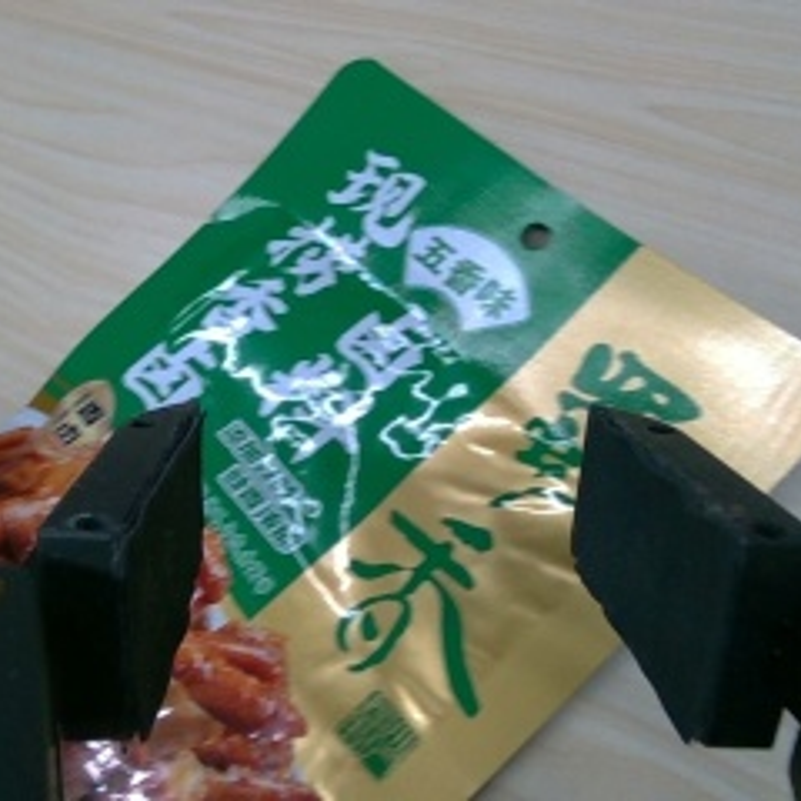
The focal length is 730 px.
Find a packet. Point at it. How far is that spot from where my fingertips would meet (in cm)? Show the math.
Where the fingertips would meet: pixel (377, 443), depth: about 11.2 cm
Packet: pixel (402, 312), depth: about 19.2 cm
Ahead = object depth - fingertip depth = 19.2 - 11.2 = 8.0 cm
Right of the fingertips: about 1.3 cm
Down from the fingertips: about -3.0 cm
Distance = sqrt(ahead^2 + right^2 + down^2) = sqrt(8.0^2 + 1.3^2 + (-3.0)^2) = 8.6 cm
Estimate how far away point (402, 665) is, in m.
0.160
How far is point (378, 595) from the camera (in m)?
0.167
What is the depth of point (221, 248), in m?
0.215
